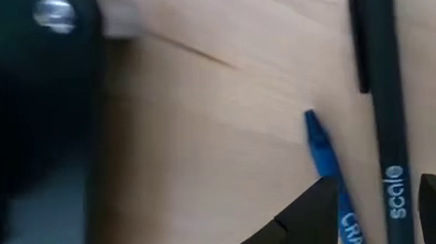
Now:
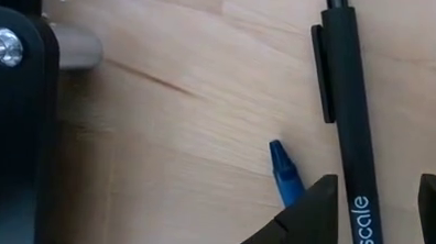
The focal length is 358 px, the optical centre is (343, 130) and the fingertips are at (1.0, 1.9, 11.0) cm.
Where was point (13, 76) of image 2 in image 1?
[66, 44]
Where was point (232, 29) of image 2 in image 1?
out of view
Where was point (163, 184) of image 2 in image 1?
[201, 153]
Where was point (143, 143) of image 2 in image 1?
[183, 113]
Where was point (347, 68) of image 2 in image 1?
[383, 38]
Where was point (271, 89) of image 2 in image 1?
[307, 60]
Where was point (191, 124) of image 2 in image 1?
[228, 94]
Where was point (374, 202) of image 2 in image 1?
[407, 172]
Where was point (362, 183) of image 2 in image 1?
[393, 154]
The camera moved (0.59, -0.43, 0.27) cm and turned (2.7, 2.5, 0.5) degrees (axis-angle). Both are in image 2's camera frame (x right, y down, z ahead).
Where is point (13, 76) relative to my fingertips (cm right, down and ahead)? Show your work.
Match in image 1: (66, 44)
Lens distortion: small
Without the rotation = (66, 44) rotated by (-2.7, -2.5, -0.5) degrees = (42, 61)
Shift in x = 42 - 13 = 29 px
Pixels from centre = 42 - 343 = -301 px
Depth = (focal length * move right - pixels from centre * move ahead) / shift = (358 * 0.59 - (-301) * 0.27) / 29 = (211.22 - (-81.27)) / 29 = 292.49 / 29 = 10.1 cm
Right of the camera = (x - centre x) * depth / focal length = (13 - 343) * 10.1 / 358 = -9.3 cm
Down from the camera = (y - centre y) * depth / focal length = (76 - 130) * 10.1 / 358 = -1.5 cm
From the fingertips = (right, down, depth) - fingertips = (-9.3, -1.5, 10.1) - (1.0, 1.9, 11.0) = (-10.3, -3.4, -0.9) cm
Would the fingertips close on that exact spot? no
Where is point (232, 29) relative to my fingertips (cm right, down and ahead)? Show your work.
Match in image 1: out of view, so can't triangulate
Estimated depth ≈ 11.3 cm
Right of the camera = (x - centre x) * depth / focal length = (232 - 343) * 11.3 / 358 = -3.5 cm
Down from the camera = (y - centre y) * depth / focal length = (29 - 130) * 11.3 / 358 = -3.2 cm
From the fingertips = (right, down, depth) - fingertips = (-3.5, -3.2, 11.3) - (1.0, 1.9, 11.0) = (-4.5, -5.1, 0.3) cm
Would the fingertips close on that exact spot? no
